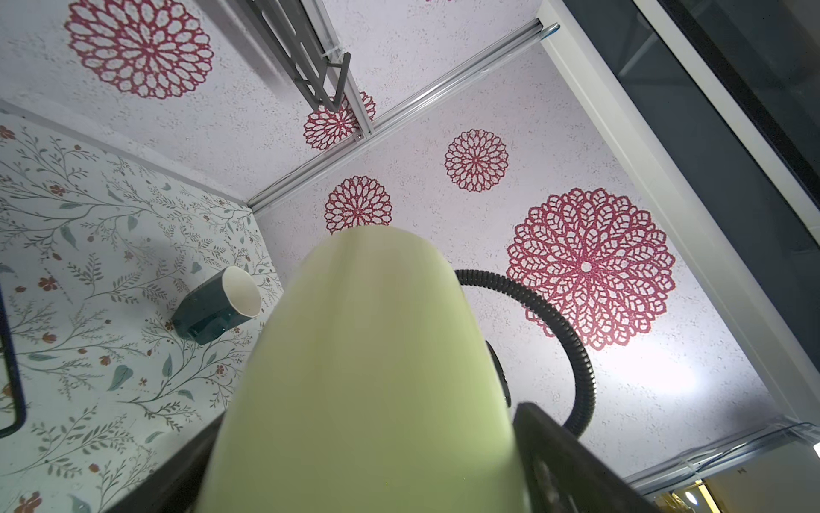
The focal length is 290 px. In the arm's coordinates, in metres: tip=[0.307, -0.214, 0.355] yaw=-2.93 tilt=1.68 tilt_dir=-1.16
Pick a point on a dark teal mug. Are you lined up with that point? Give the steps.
Dark teal mug: at (223, 303)
Spot straight below the gripper: (383, 419)
Gap right in the picture ≈ -0.032 m
Gap up in the picture ≈ 0.310 m
Picture right, in the arm's axes = (cos(yaw), sin(yaw)) = (cos(-2.93), sin(-2.93)) = (-0.978, -0.210)
Picture up, in the arm's axes = (-sin(yaw), cos(yaw)) = (0.210, -0.978)
Move = gap right × picture right + gap up × picture up = -0.032 × (-0.978, -0.210) + 0.310 × (0.210, -0.978) = (0.096, -0.296) m
Goal = tip + move = (0.307, -0.214) + (0.096, -0.296) = (0.403, -0.510) m
Length of the move = √(0.096² + (-0.296)²) = 0.311 m
Lined up (within 0.02 m)? 0.311 ≥ 0.02, so no
